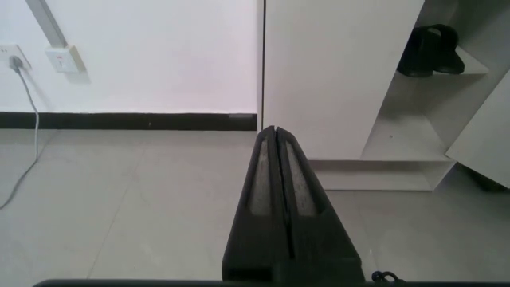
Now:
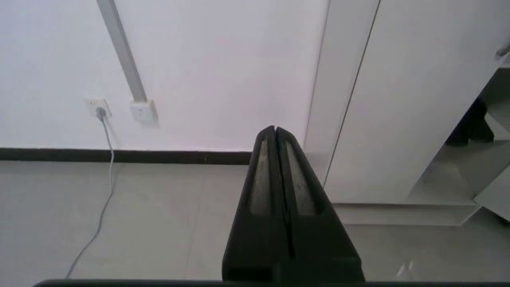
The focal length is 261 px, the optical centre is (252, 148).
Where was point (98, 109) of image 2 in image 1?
[11, 58]
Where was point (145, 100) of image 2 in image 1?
[65, 46]
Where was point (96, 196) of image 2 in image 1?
[15, 162]
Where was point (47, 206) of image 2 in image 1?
out of view
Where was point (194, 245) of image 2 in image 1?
[117, 213]
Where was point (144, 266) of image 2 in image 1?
[52, 236]
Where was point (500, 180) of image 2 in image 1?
[473, 123]
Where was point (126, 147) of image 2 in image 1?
[57, 109]
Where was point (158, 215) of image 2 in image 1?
[82, 181]
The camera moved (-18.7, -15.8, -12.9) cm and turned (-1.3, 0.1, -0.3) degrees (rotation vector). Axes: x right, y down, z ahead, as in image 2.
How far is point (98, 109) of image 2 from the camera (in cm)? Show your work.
Match in image 1: (11, 58)
Lens distortion: small
With the camera's turn undone = (11, 58) rotated by (1.3, -0.1, 0.3) degrees = (9, 50)
Parallax in x = 9 - 98 = -89 px
Pixels from centre = 9 - 252 = -243 px
Depth = (focal length * move right - pixels from centre * move ahead) / parallax = (261 * (-18.7) - (-243) * (-12.9)) / (-89) = (-4880.7 - 3134.7) / (-89) = -8015.4 / (-89) = 90.1 cm
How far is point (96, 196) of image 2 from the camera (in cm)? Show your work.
Match in image 1: (15, 162)
Lens distortion: small
With the camera's turn undone = (15, 162) rotated by (1.3, -0.1, 0.3) degrees = (14, 155)
Parallax in x = 14 - 96 = -82 px
Pixels from centre = 14 - 252 = -238 px
Depth = (focal length * move right - pixels from centre * move ahead) / parallax = (261 * (-18.7) - (-238) * (-12.9)) / (-82) = (-4880.7 - 3070.2) / (-82) = -7950.9 / (-82) = 97.0 cm
